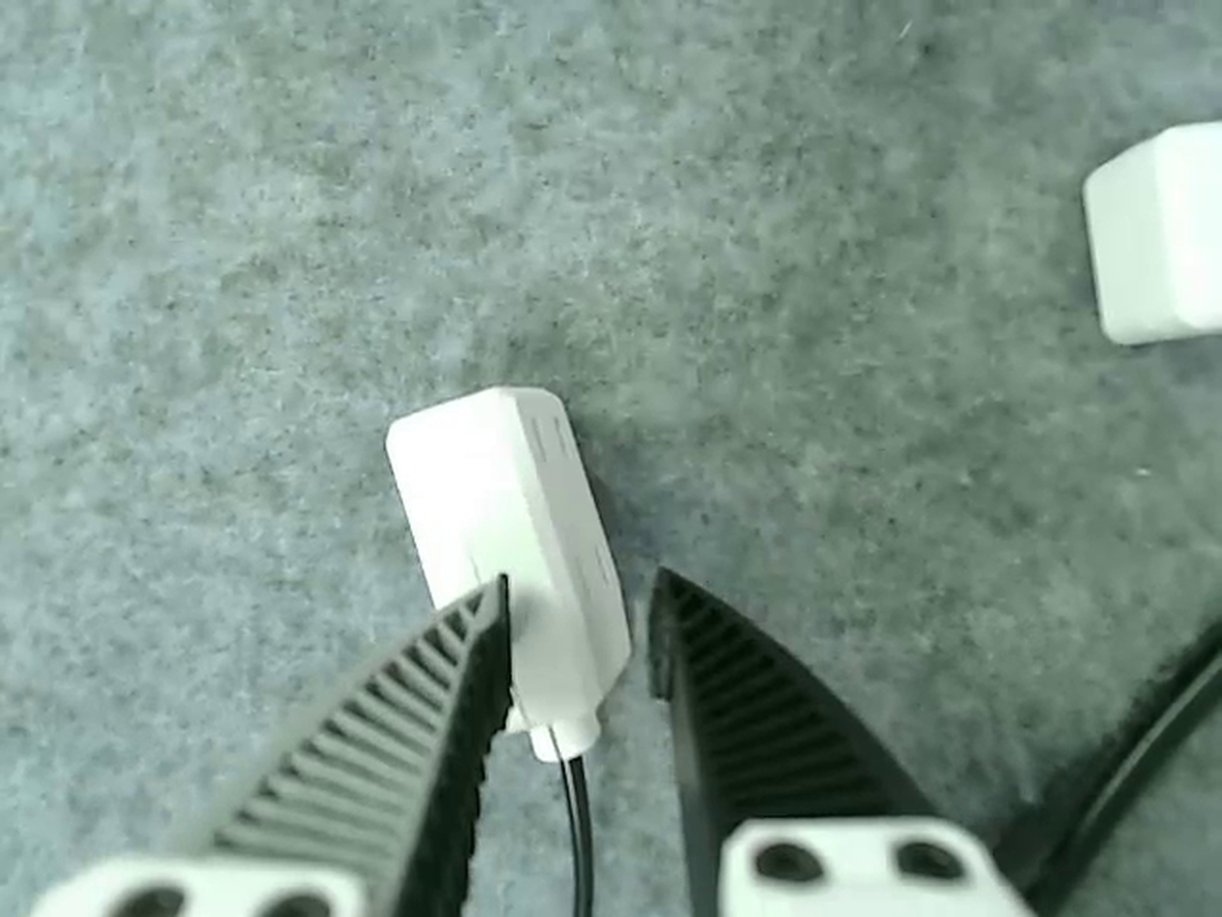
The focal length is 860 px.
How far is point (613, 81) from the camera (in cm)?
15.1
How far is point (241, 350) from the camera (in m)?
0.15
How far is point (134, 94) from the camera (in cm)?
15.4
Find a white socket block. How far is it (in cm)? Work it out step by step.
Pixel: (506, 505)
Edges: (465, 395), (578, 756)
Size in pixels = √((578 − 465)² + (756 − 395)²) = 378 px
Actual size ≈ 5.9 cm
Depth = focal length × actual size / size in pixels = 860 × 5.9 / 378 = 13.4 cm
